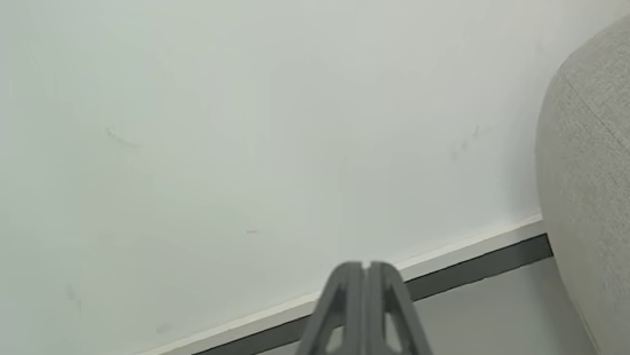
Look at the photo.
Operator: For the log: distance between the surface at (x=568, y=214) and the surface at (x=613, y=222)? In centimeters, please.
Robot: roughly 7.1 centimeters
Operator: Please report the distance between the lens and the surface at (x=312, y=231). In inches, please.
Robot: That's 28.3 inches.
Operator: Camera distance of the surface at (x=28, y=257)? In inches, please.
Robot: Maybe 29.8 inches.
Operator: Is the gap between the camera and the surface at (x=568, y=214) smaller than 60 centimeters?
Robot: yes
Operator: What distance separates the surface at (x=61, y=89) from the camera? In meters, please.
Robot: Looks like 0.640 meters.
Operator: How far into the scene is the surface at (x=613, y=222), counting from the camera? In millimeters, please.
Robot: I'd estimate 319 millimeters.
